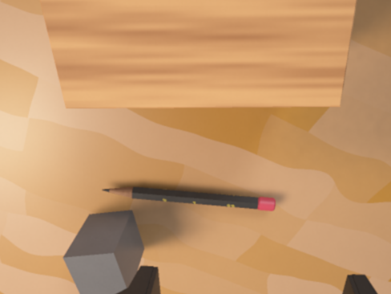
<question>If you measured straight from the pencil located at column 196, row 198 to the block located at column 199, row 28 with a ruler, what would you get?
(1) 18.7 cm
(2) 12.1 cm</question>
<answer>2</answer>
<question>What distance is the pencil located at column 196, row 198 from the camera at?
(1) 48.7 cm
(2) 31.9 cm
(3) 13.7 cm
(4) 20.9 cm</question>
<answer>4</answer>
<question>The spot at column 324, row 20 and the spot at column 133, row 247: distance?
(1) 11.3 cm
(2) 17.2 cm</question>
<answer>2</answer>
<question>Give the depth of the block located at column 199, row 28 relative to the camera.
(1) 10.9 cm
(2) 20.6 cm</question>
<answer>1</answer>
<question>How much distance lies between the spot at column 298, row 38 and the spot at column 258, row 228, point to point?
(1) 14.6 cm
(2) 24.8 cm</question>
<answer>1</answer>
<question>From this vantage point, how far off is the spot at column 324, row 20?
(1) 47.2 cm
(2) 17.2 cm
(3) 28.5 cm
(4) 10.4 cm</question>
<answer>4</answer>
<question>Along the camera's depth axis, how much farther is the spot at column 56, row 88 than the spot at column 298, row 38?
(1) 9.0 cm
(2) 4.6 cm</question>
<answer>1</answer>
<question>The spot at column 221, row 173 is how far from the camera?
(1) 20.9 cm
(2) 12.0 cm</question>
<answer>1</answer>
